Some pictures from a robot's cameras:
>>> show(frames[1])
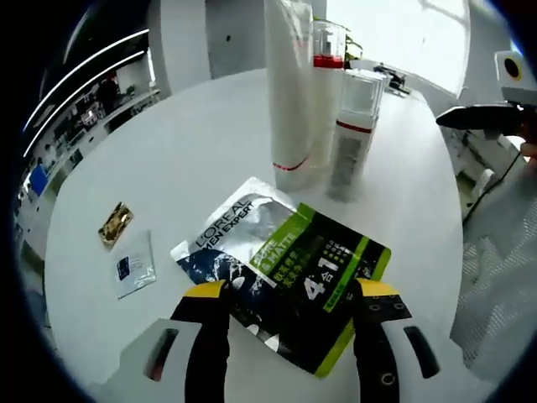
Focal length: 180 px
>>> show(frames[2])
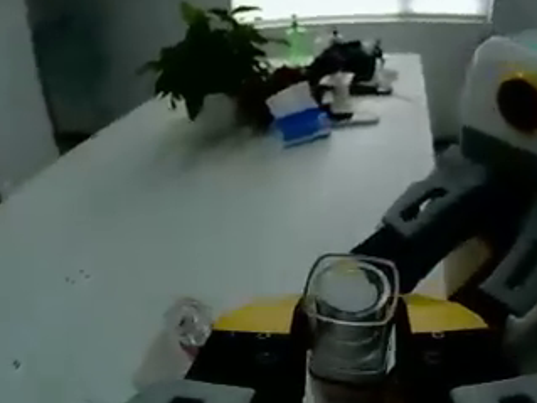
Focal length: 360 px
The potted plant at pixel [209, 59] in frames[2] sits 91 cm from the camera.
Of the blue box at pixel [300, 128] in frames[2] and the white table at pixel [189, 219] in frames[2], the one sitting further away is the blue box.
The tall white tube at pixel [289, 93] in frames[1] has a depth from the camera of 10 cm.
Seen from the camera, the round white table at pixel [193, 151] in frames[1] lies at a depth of 24 cm.
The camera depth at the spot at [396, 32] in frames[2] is 186 cm.
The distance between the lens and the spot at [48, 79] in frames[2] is 287 cm.
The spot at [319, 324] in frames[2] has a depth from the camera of 11 cm.
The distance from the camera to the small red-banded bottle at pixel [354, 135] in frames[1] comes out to 11 cm.
